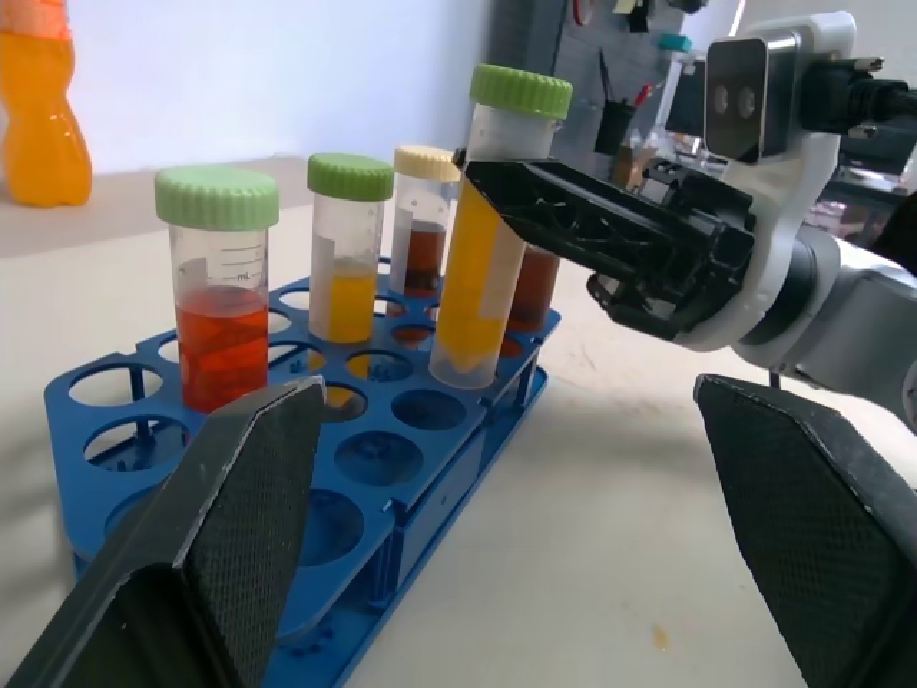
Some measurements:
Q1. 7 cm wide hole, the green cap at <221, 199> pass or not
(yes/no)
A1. Yes

